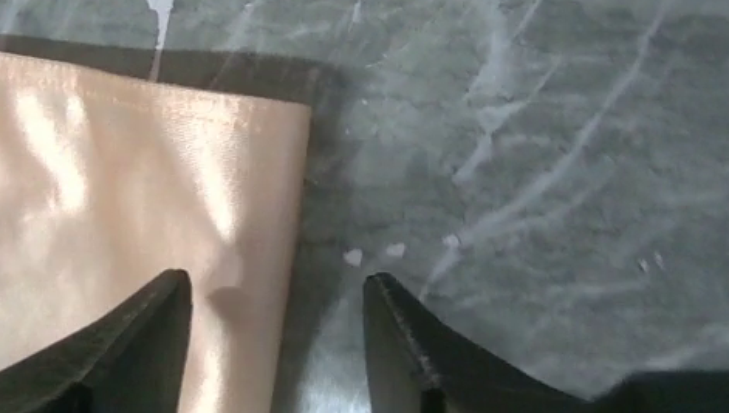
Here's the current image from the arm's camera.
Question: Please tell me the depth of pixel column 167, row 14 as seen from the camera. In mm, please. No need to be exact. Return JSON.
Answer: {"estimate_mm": 181}

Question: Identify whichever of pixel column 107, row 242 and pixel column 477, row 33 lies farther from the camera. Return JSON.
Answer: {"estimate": "pixel column 107, row 242"}

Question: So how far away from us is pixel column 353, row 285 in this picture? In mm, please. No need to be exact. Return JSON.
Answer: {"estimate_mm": 166}

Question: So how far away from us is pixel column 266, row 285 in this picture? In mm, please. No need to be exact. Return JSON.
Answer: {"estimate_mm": 168}

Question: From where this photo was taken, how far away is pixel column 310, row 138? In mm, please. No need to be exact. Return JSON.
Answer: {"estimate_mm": 168}

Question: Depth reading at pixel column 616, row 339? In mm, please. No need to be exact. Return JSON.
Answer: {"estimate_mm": 147}

